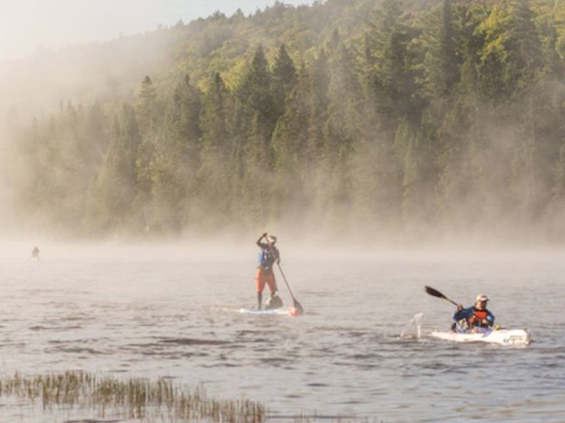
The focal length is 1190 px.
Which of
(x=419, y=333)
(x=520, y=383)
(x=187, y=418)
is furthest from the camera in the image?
(x=419, y=333)

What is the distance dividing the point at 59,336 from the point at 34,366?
871cm

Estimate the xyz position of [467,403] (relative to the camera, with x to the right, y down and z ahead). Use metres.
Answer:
(4.09, 4.25, 26.25)

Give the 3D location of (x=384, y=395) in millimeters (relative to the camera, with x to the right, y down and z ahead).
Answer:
(2371, 4267, 27619)

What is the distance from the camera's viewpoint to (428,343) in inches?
1504

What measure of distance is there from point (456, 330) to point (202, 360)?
903 cm

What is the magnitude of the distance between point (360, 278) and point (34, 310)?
96.9 ft

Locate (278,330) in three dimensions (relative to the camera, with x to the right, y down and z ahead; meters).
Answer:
(-0.14, 4.33, 43.39)

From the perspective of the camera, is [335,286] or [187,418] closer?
[187,418]

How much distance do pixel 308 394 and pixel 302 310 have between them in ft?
65.7

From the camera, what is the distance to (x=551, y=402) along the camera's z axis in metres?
26.2

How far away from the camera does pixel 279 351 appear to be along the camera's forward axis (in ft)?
120

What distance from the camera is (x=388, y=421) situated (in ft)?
79.2

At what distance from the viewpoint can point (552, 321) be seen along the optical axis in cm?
4532

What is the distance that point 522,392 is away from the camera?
27.9 m

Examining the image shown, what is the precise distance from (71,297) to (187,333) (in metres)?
21.7

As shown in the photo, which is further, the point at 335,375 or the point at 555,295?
the point at 555,295

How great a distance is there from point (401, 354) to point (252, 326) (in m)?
10.9

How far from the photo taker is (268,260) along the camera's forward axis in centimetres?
4970

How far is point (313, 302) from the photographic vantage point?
56764 millimetres

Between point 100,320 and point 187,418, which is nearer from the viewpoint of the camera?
point 187,418

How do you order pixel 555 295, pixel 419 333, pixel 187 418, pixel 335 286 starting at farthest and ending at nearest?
1. pixel 335 286
2. pixel 555 295
3. pixel 419 333
4. pixel 187 418

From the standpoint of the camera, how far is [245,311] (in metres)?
50.3
